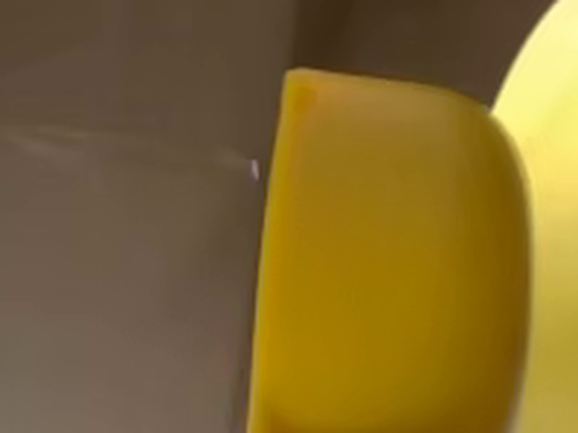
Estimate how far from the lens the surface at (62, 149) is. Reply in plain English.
975 mm.
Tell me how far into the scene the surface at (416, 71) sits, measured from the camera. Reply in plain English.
The camera is 607 mm from the surface at (416, 71).
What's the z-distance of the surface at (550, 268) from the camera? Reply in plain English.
274 mm from the camera.
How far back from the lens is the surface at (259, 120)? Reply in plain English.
About 1006 mm from the camera.
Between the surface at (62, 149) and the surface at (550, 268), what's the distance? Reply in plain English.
Roughly 770 mm in a straight line.
